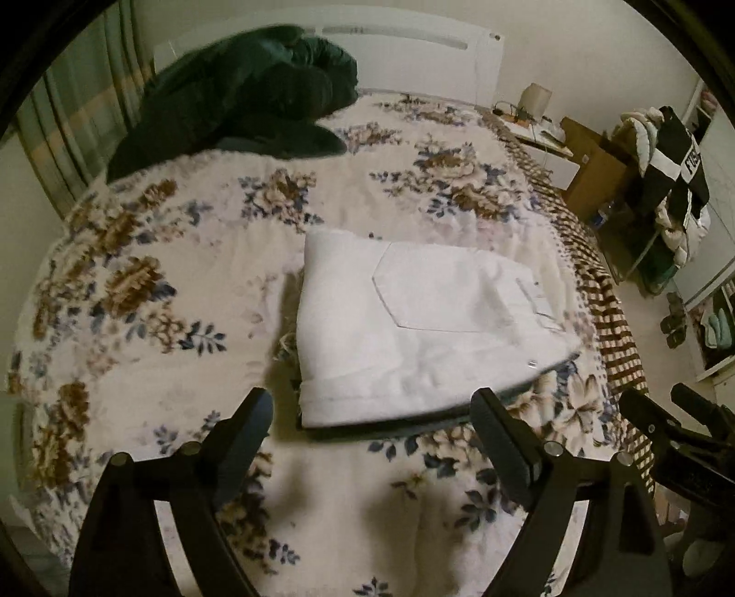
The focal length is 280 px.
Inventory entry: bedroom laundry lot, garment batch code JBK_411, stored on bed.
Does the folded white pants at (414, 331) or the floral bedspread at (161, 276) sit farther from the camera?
The floral bedspread.
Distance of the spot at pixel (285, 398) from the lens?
0.373 meters.
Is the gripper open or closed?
It is open.
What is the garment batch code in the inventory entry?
The garment batch code is JBK_411.
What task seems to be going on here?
The robot or hand-held gripper seems to be folding clothes on a bed.
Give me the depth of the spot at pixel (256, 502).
0.295 meters.
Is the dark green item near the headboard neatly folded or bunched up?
It is bunched up in a loose heap.
